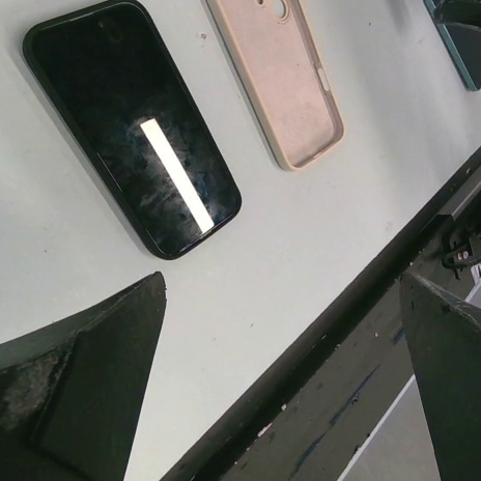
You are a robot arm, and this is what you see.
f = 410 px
* **lens-to-black phone at pixel <101, 61> distance:** 228 millimeters
* **the black phone at pixel <101, 61> real width:** 76 millimeters
* **the black phone at pixel <101, 61> long side:** 149 millimeters
* **the beige phone case distance to camera:** 307 millimeters
* **true distance the beige phone case at pixel <266, 35> to the black phone at pixel <101, 61>:** 132 millimeters
